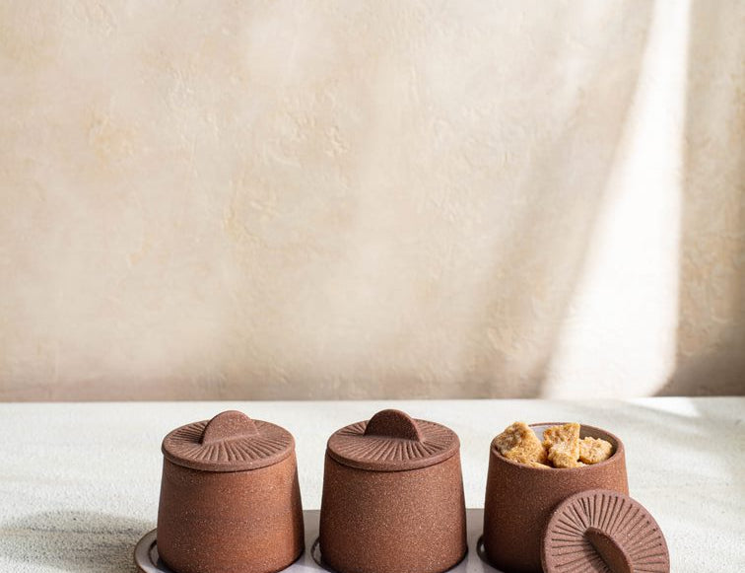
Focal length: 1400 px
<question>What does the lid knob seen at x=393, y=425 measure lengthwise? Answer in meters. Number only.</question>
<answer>0.031</answer>
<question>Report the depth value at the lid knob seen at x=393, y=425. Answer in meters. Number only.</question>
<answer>0.837</answer>
